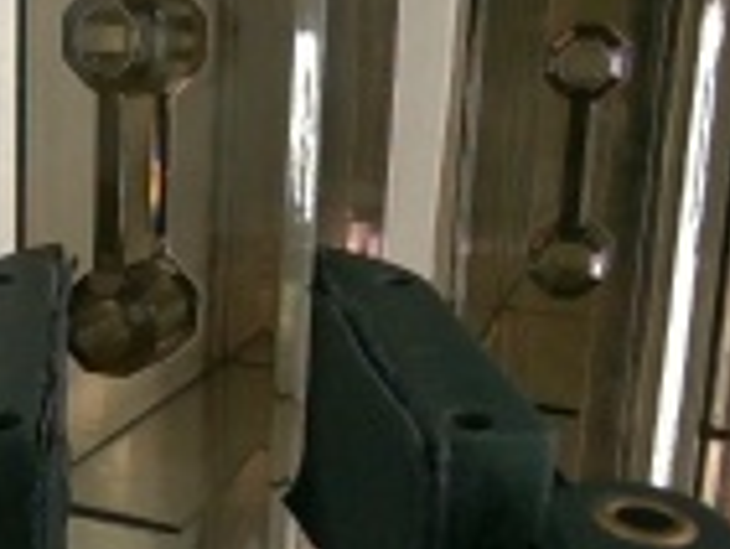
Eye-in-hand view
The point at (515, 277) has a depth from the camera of 16.4 cm.
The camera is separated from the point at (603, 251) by 15.7 cm.
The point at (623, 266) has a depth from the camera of 16.1 cm.
